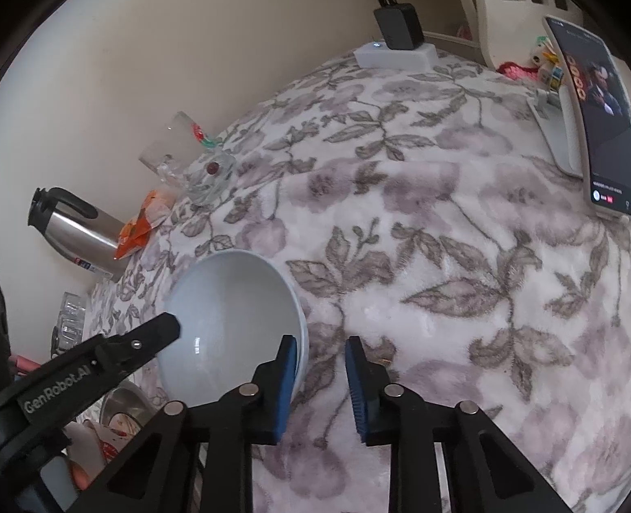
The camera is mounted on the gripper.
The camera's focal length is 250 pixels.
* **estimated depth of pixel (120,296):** 37 centimetres
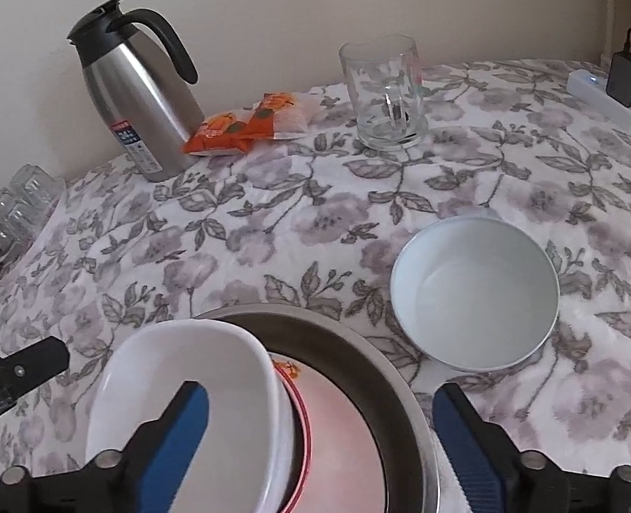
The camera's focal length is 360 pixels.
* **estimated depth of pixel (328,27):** 47 centimetres
